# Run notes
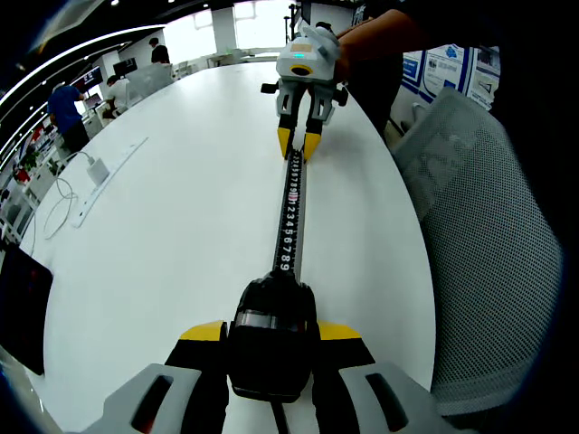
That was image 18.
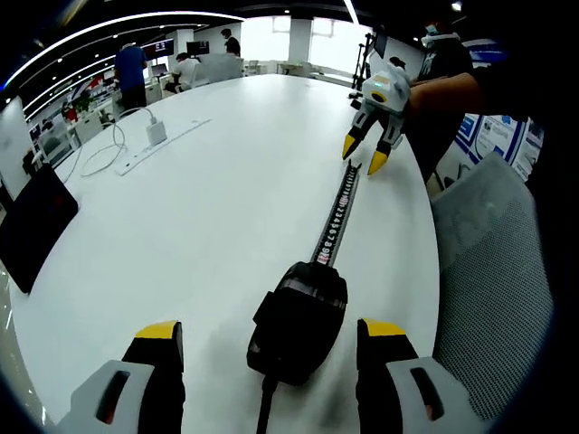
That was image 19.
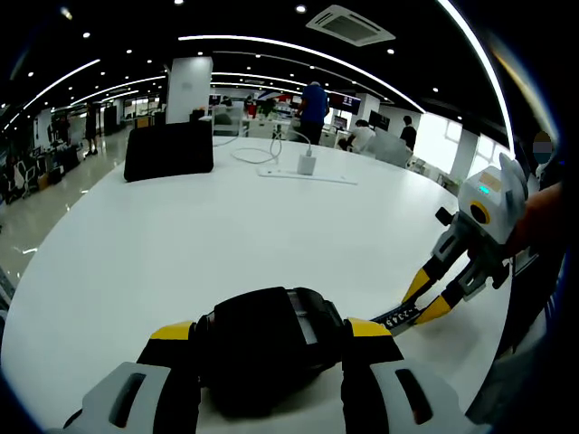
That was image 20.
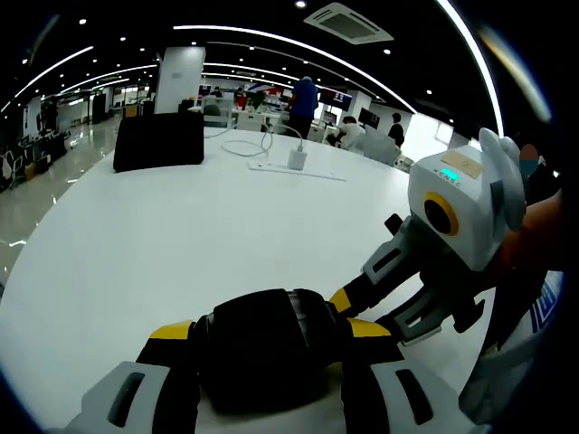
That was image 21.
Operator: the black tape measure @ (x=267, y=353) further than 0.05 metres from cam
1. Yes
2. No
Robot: 1
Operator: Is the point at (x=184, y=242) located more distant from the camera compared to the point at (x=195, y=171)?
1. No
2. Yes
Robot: 1
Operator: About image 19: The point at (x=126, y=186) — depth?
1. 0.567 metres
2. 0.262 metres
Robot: 2
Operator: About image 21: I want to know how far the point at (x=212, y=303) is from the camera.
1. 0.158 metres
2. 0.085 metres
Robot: 1
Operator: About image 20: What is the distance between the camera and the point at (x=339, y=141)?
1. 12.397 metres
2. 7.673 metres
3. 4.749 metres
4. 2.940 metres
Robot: 4
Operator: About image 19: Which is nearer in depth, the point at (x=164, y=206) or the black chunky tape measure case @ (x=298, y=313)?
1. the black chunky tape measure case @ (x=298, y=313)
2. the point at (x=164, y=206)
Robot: 1
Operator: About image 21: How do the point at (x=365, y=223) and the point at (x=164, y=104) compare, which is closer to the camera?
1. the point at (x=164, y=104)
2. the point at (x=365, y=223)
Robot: 2
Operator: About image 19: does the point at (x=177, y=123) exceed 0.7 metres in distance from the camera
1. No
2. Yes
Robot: 1
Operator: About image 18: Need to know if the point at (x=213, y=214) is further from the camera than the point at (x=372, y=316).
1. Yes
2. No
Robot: 1
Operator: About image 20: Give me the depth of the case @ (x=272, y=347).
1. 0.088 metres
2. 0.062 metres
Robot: 2
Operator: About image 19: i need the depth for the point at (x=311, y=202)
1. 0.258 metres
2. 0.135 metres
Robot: 1
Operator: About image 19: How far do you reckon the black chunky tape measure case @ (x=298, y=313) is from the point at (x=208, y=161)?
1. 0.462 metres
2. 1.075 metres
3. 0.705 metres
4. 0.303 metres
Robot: 4
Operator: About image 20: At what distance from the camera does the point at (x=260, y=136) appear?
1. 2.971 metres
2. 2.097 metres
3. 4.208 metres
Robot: 1
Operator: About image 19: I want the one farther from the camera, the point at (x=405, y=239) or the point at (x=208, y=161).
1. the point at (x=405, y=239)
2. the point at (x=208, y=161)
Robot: 2
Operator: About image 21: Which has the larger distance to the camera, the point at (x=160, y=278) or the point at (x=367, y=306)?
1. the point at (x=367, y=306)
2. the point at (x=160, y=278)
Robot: 2
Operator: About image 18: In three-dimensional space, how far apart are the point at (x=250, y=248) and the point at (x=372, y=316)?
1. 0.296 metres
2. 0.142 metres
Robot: 2
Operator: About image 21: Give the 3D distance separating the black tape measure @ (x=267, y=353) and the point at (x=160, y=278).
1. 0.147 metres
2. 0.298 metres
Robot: 1
